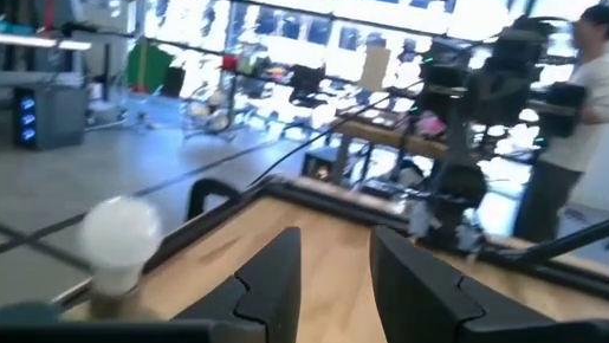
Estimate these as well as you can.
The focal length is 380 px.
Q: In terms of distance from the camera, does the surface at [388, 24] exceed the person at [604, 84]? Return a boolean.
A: true
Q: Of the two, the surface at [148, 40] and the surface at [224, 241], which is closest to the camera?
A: the surface at [224, 241]
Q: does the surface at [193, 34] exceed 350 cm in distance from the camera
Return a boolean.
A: true
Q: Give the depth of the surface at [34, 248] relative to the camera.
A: ~188 cm
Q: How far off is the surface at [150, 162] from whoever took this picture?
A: ~339 cm
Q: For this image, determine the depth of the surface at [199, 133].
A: ~454 cm
